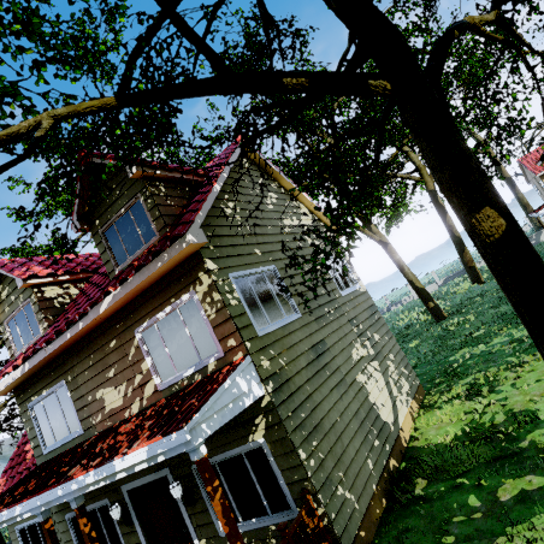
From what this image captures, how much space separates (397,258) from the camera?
84.3 ft

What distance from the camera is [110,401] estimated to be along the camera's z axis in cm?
913

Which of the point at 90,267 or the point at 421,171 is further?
the point at 421,171

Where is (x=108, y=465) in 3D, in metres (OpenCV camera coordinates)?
(-2.51, 2.94, 6.12)

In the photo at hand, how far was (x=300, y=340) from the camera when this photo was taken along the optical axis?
876 cm

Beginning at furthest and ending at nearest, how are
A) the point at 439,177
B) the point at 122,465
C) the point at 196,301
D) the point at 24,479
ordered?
the point at 24,479 → the point at 196,301 → the point at 122,465 → the point at 439,177

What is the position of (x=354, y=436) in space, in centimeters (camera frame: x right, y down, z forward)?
(175, 348, 855)

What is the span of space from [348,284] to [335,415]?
5.52 metres

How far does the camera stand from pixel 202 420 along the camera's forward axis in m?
5.67

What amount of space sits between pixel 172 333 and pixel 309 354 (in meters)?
3.03

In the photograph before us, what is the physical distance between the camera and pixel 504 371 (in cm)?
1159

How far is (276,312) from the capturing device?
863 cm

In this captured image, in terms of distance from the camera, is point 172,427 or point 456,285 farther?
point 456,285

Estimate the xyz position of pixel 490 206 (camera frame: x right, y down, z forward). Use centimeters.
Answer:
(178, -54, 313)

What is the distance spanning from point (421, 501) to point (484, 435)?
2267mm

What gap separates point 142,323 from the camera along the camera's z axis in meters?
8.38

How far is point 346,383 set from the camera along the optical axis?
9.40 meters

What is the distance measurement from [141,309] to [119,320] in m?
0.77

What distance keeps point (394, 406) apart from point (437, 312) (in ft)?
50.8

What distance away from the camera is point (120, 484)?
9202 mm

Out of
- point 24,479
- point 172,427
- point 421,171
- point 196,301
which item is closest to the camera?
point 172,427

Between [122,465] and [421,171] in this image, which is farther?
[421,171]

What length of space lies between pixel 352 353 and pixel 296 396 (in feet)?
10.8
